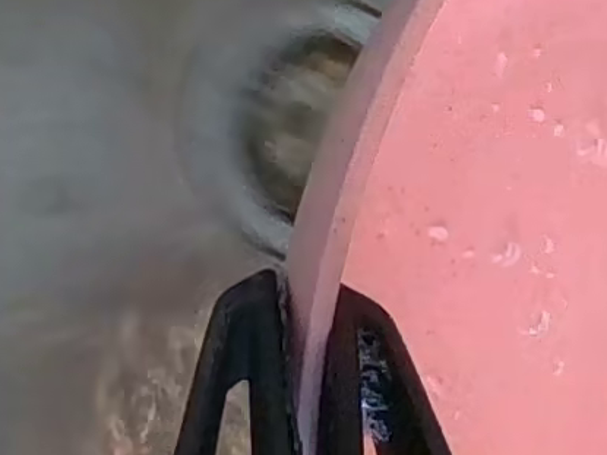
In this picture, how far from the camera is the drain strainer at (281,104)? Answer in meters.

~0.374 m

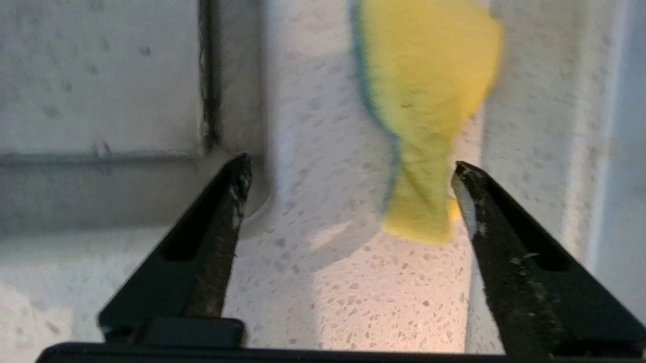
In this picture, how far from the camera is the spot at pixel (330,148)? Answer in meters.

~0.158 m

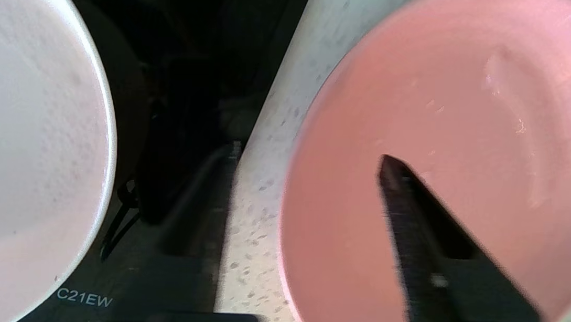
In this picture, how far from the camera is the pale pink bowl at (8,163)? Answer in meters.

~0.120 m

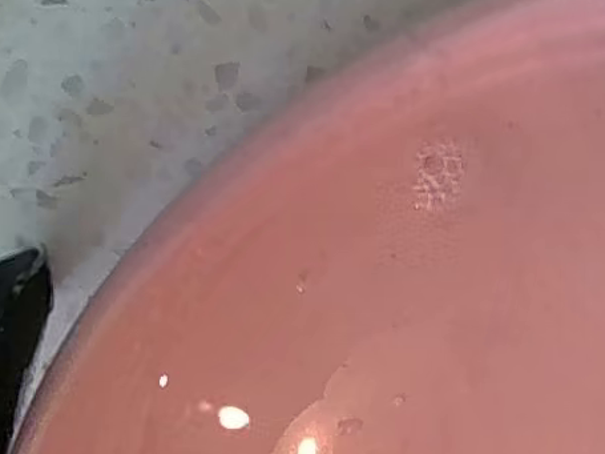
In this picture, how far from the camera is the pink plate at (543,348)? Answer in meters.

~0.157 m

